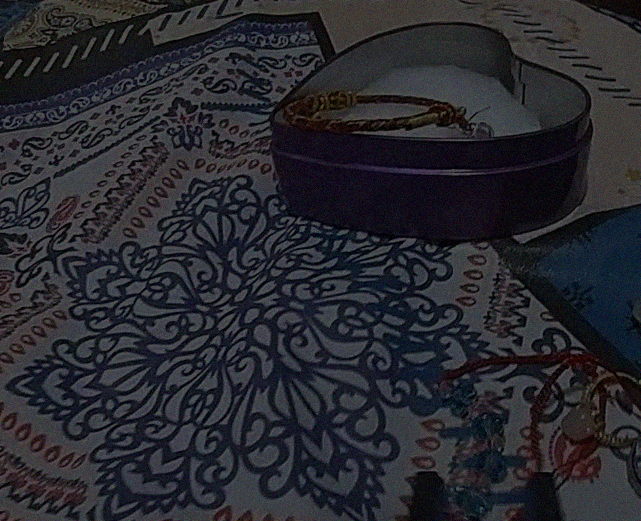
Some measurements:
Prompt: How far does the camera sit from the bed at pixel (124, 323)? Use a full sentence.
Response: The bed at pixel (124, 323) appears at a camera distance of 17.0 centimetres.

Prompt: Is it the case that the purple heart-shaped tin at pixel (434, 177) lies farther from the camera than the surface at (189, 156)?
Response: No.

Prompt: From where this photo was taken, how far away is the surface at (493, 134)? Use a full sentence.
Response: From where the picture was taken, the surface at (493, 134) is about 18.3 centimetres away.

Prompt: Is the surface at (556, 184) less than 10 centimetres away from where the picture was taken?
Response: No.

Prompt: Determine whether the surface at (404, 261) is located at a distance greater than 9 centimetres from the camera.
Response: Yes.

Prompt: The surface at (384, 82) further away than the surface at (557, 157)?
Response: Yes.

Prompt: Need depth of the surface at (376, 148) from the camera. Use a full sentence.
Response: Measured from the camera, the surface at (376, 148) is 16.6 centimetres away.

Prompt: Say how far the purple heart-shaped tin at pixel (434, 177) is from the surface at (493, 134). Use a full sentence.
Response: Going straight from the purple heart-shaped tin at pixel (434, 177) to the surface at (493, 134) covers 3.6 centimetres.

